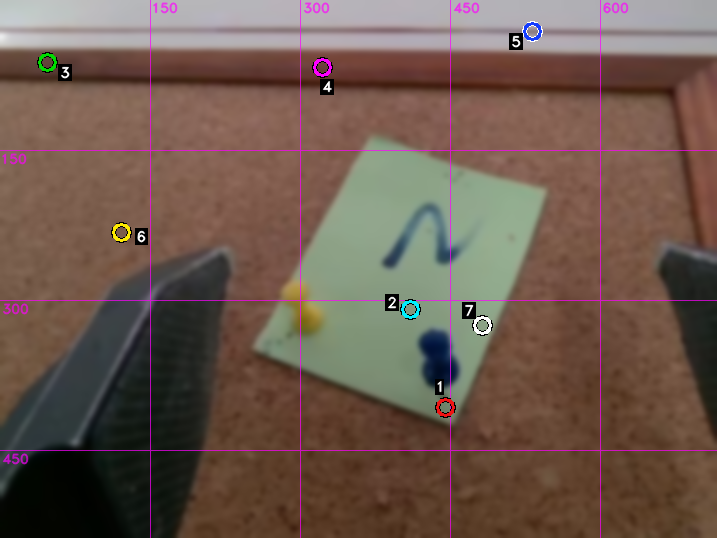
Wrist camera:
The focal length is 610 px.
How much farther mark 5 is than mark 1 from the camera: 100 millimetres.
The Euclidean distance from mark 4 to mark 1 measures 130 millimetres.
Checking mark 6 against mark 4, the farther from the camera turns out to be mark 4.
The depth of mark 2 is 146 millimetres.
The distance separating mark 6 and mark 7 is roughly 104 millimetres.
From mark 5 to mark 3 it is 189 millimetres.
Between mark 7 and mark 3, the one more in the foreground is mark 7.
